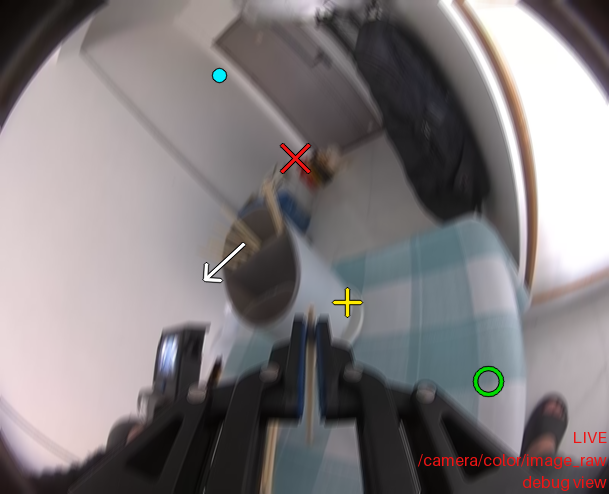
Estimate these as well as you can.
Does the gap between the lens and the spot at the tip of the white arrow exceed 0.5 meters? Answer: yep
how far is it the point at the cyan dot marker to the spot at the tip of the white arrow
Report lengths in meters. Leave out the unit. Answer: 2.03
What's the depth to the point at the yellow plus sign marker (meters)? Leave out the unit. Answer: 0.26
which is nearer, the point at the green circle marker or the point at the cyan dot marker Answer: point at the green circle marker
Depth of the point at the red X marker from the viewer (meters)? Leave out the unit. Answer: 2.28
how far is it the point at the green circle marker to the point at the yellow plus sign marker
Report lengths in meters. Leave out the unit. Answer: 0.18
